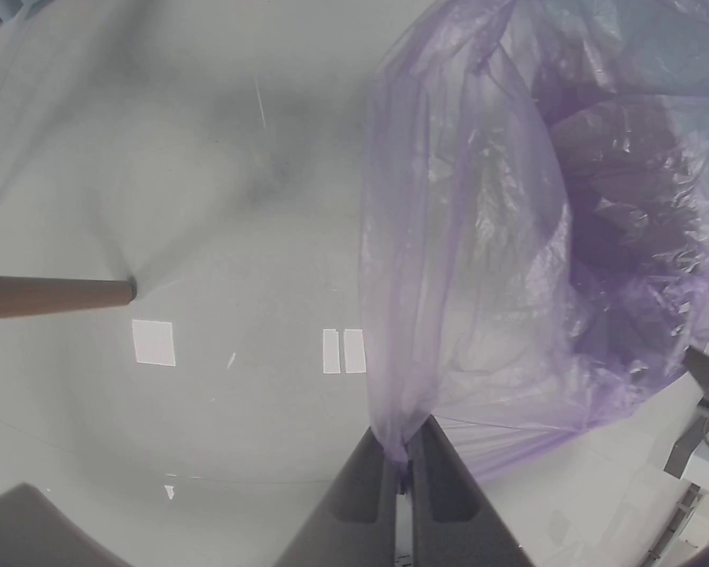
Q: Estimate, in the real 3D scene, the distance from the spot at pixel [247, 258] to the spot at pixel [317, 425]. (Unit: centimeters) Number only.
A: 19.0
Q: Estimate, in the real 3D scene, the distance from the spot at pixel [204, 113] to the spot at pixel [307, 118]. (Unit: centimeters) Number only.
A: 11.9
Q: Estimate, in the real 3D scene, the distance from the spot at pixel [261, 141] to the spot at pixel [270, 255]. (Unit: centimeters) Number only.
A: 12.7
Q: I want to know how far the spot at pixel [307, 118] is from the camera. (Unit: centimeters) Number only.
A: 28.7
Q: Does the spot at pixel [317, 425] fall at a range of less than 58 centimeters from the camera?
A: yes
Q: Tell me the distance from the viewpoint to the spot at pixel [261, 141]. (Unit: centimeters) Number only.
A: 28.1
